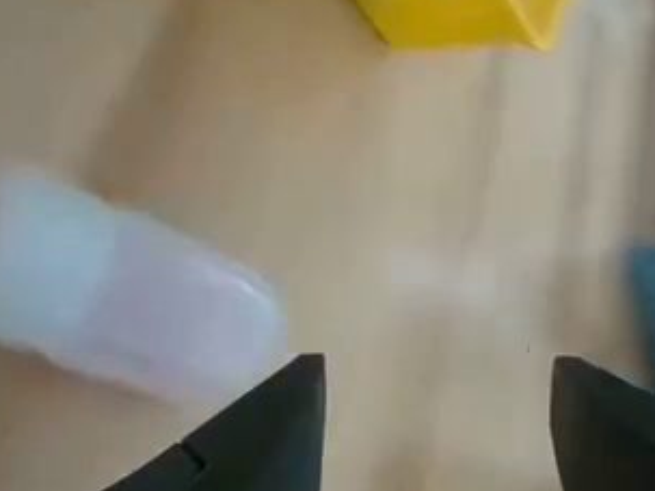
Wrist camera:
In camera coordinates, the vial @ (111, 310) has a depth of 13.2 centimetres.
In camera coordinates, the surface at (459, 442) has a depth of 24.4 centimetres.
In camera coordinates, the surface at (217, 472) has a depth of 6.8 centimetres.
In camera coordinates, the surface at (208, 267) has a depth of 14.9 centimetres.
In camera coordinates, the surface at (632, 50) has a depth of 40.7 centimetres.
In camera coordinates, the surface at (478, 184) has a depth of 27.3 centimetres.
